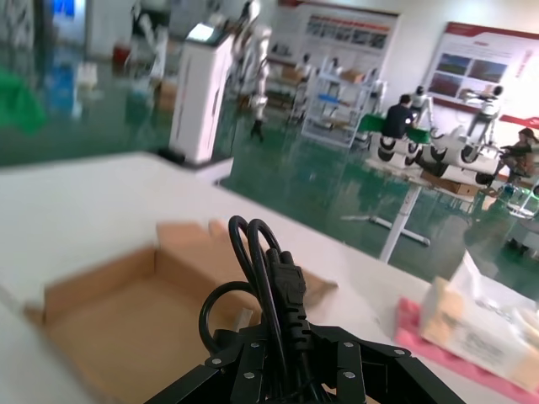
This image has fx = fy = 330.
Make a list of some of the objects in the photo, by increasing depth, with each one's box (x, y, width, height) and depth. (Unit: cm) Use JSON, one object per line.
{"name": "open cardboard box", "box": [25, 222, 311, 182], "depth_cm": 42.9}
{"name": "tissue box", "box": [419, 252, 120, 140], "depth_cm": 46.6}
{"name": "open cardboard box", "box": [421, 170, 58, 27], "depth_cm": 158.6}
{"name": "white kiosk machine", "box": [169, 24, 64, 143], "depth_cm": 220.1}
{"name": "humanoid robot", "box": [461, 86, 43, 59], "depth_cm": 523.6}
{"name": "red white wall poster", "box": [426, 23, 113, 106], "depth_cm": 530.4}
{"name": "humanoid robot", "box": [131, 1, 37, 78], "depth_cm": 547.8}
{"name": "humanoid robot", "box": [410, 86, 25, 43], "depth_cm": 561.7}
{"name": "red white wall poster", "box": [270, 0, 128, 73], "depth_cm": 590.9}
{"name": "humanoid robot", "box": [371, 79, 16, 35], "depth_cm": 592.4}

